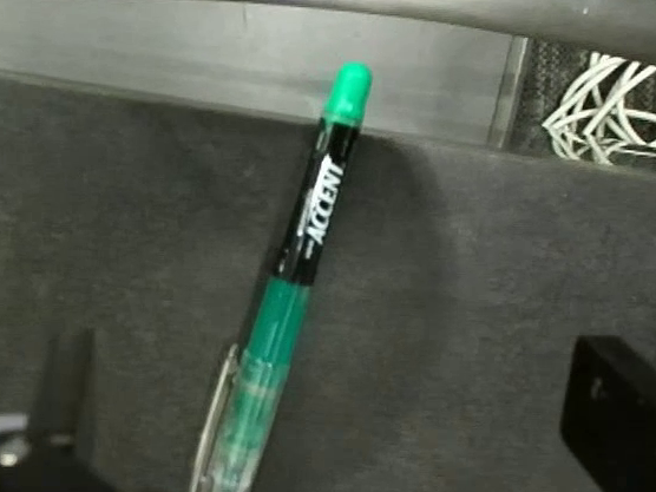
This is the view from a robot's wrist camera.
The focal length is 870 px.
The green-and-black pen located at 286,304 and the spot at pixel 103,64 differ in depth, and the closer of them is the green-and-black pen located at 286,304.
Measured in 3D, the distance from the green-and-black pen located at 286,304 to the spot at pixel 572,212 is eight centimetres.
Looking through the camera, the spot at pixel 126,39 is about one hundred three centimetres away.
In this image, the depth of the spot at pixel 572,212 is roughly twenty-five centimetres.
The spot at pixel 202,452 is at a depth of twenty-four centimetres.
